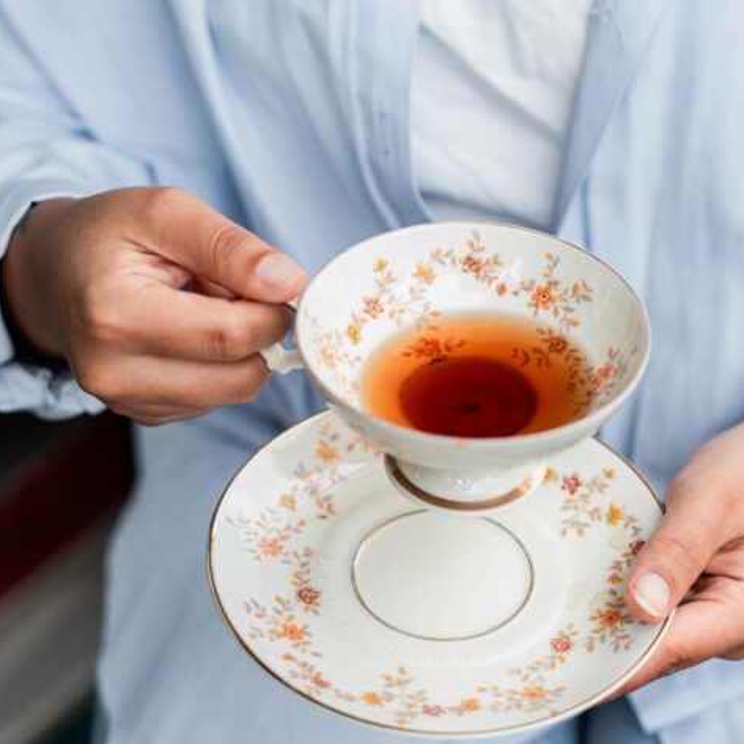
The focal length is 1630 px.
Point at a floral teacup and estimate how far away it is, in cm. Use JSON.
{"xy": [450, 288], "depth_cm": 51.6}
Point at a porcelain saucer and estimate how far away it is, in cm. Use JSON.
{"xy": [433, 587], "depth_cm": 49.8}
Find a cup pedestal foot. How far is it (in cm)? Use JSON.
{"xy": [463, 486], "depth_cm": 48.4}
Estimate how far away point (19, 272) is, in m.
0.559
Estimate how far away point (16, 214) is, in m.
0.554
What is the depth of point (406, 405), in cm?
49.0
